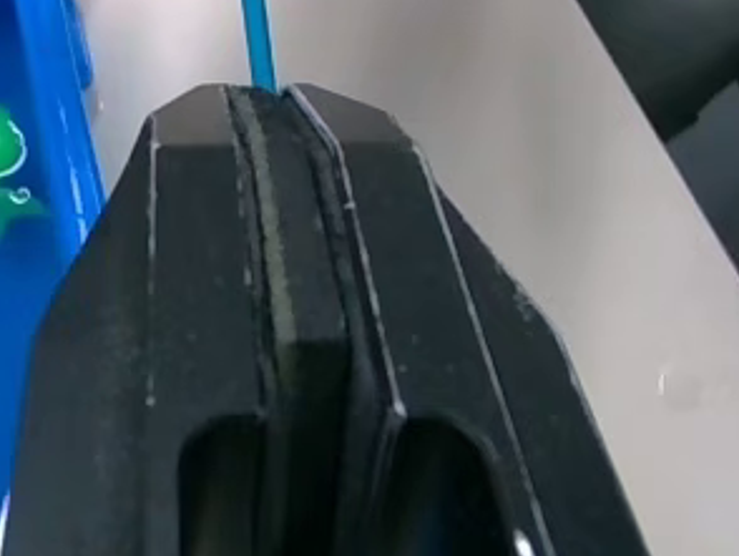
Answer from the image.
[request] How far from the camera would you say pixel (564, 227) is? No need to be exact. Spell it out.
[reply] twenty-nine centimetres
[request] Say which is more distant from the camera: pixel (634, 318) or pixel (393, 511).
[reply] pixel (634, 318)
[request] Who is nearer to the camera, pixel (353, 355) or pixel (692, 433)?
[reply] pixel (353, 355)
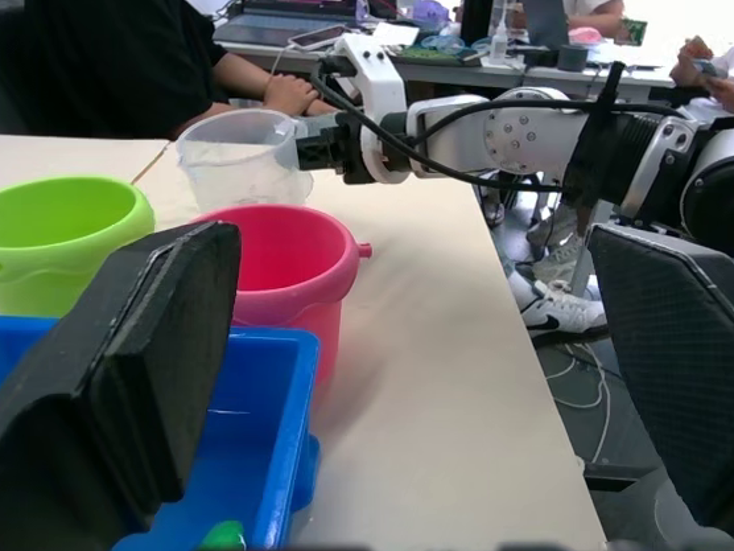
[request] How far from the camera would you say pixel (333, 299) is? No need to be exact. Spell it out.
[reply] twenty-eight centimetres
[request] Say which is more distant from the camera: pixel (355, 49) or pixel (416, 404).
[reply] pixel (355, 49)
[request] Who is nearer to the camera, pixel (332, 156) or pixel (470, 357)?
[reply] pixel (470, 357)
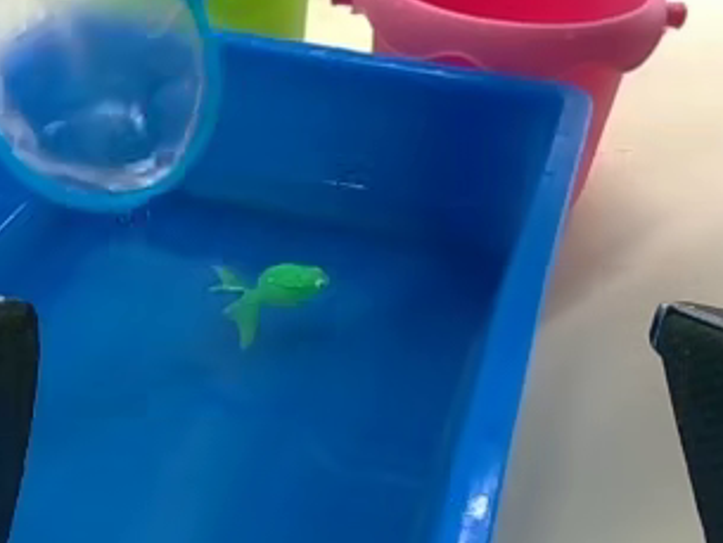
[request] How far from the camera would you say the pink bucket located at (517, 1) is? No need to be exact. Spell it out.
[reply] forty centimetres
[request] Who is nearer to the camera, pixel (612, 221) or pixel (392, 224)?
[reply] pixel (392, 224)
